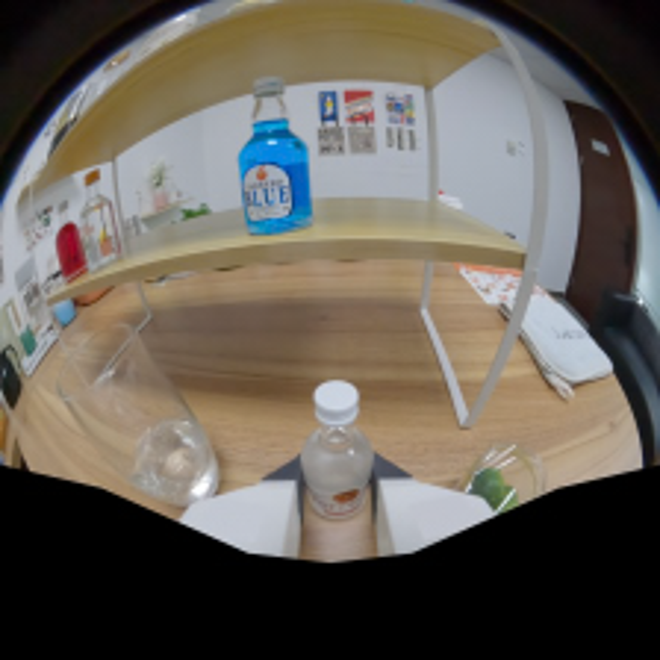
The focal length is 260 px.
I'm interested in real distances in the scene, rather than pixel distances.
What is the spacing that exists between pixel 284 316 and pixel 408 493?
0.31 m

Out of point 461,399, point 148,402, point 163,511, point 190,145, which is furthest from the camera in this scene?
point 190,145

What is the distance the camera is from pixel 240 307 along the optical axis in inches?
15.51

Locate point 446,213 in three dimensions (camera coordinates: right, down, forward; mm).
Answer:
(98, -100, 185)

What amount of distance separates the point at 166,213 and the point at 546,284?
3.32 metres

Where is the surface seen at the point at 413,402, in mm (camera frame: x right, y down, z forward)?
(79, 66, 227)

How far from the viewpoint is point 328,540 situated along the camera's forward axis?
129mm

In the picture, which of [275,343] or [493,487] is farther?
[275,343]

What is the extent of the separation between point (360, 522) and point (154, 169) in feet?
5.34

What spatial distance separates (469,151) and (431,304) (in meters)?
1.89

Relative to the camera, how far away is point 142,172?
0.93 metres

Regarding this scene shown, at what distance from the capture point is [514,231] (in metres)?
1.67

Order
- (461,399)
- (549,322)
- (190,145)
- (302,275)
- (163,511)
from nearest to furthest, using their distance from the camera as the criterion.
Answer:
1. (163,511)
2. (461,399)
3. (549,322)
4. (302,275)
5. (190,145)

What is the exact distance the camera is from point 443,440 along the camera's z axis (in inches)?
7.43

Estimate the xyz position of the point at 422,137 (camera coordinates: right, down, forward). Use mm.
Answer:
(666, -1405, 1353)

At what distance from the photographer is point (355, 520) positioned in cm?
14.2

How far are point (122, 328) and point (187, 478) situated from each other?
0.10 meters

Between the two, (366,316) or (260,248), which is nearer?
(260,248)

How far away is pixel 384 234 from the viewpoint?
11.8 cm

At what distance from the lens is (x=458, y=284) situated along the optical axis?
434 mm

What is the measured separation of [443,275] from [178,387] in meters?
0.48

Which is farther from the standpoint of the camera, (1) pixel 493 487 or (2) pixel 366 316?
(2) pixel 366 316

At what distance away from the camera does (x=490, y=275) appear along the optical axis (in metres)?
0.47
